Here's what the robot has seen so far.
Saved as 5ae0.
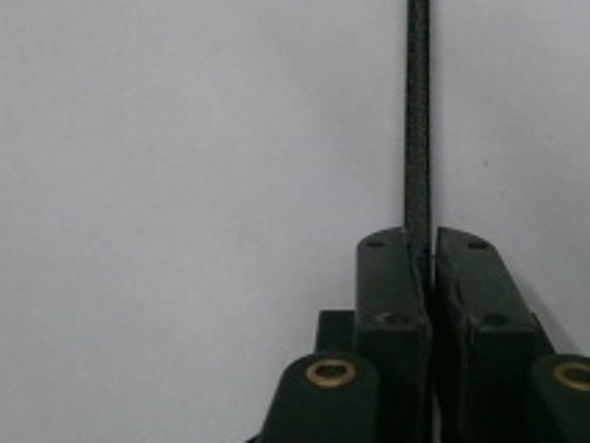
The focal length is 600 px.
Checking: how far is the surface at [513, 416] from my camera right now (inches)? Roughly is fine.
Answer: 3
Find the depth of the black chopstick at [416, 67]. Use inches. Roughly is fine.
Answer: 5
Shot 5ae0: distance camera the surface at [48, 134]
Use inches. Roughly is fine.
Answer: 5
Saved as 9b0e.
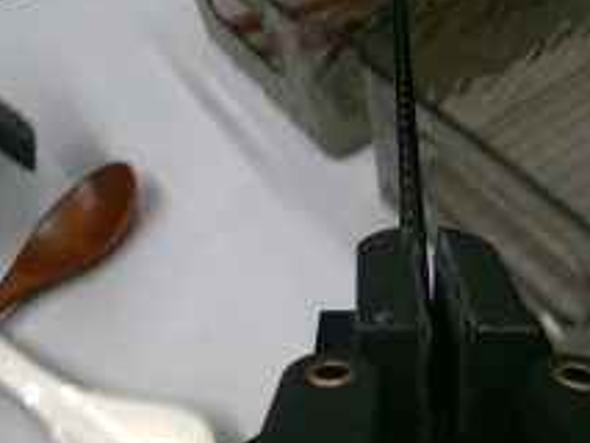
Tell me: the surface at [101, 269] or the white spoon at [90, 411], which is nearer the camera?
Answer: white spoon at [90, 411]
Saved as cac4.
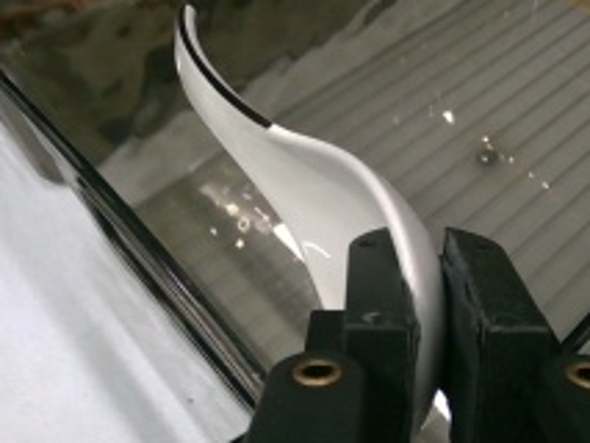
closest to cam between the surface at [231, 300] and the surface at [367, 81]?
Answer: surface at [231, 300]
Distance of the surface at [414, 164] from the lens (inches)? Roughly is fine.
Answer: 9
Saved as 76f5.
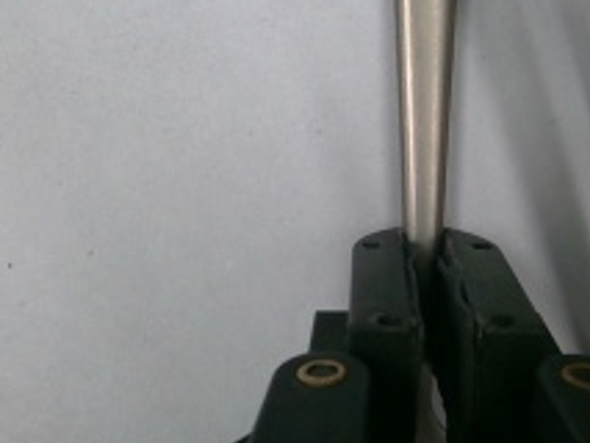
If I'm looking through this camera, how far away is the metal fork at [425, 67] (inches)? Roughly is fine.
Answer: 4
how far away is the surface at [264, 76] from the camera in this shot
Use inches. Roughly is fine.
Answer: 4
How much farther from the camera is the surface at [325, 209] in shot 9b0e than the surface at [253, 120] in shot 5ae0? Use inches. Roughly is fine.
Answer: 6
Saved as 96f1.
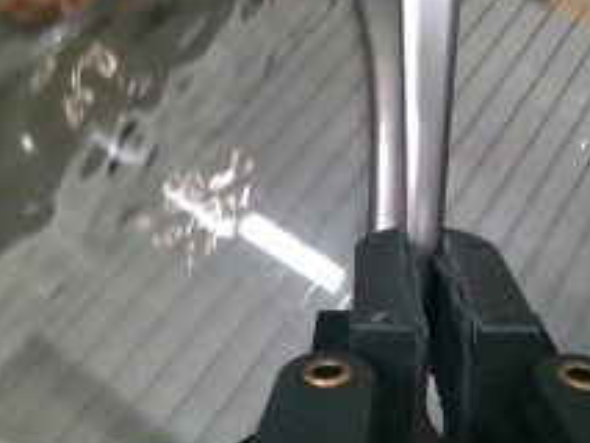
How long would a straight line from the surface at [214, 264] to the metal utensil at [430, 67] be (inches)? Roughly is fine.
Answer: 5
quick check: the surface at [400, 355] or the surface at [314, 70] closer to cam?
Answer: surface at [400, 355]
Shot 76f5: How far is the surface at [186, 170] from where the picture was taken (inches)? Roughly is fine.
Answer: 4
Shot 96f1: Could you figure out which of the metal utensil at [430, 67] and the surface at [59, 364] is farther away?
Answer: surface at [59, 364]
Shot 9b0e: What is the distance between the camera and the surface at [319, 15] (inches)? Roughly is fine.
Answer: 9
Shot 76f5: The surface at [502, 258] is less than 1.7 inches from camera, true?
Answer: no
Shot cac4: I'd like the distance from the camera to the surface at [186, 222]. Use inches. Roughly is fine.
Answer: 9
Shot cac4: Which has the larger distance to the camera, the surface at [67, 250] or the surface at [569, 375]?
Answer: surface at [67, 250]
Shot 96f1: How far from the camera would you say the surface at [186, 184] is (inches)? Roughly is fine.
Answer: 8
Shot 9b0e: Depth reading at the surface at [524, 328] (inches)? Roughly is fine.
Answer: 3
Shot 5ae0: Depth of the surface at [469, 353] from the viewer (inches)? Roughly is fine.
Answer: 3
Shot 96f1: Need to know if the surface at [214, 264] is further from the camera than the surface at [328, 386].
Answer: yes
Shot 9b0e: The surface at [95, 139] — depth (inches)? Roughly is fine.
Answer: 13
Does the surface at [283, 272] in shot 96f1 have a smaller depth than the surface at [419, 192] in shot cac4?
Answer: yes
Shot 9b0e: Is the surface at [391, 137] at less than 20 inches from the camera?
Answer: yes
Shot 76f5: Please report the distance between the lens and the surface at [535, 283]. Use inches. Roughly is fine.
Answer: 4
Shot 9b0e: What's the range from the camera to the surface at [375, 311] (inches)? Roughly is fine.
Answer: 3
